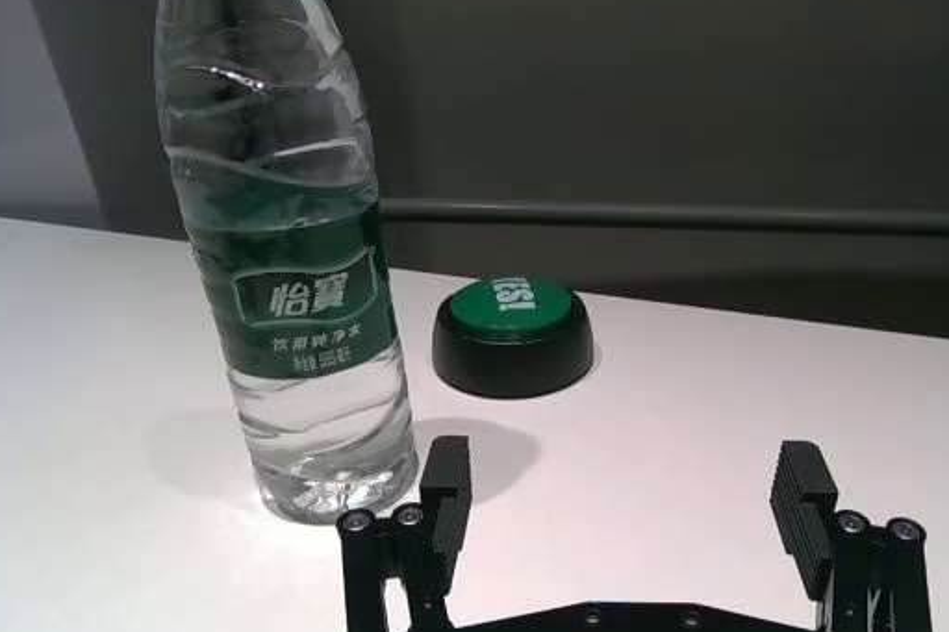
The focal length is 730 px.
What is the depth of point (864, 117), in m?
0.793
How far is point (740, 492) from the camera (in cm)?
29.4
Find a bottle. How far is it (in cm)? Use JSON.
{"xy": [264, 128], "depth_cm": 20.6}
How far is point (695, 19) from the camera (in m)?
0.763
